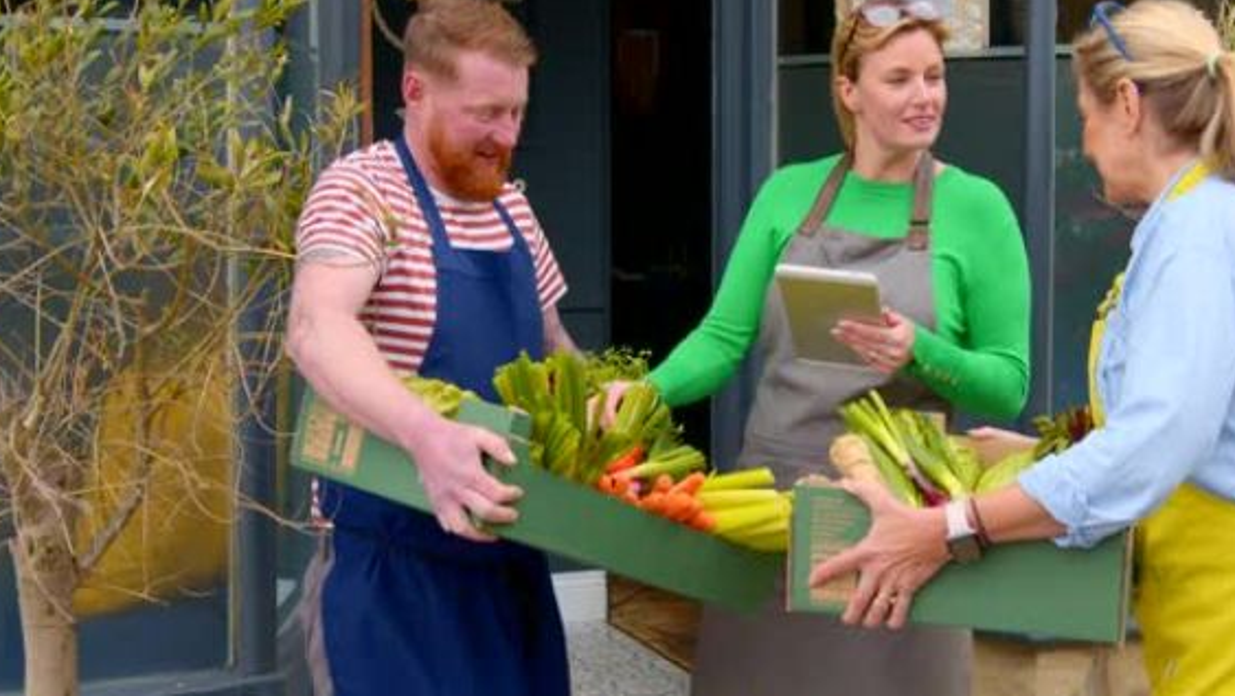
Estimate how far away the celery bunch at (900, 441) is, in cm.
264.5
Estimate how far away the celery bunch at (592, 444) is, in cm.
268.0
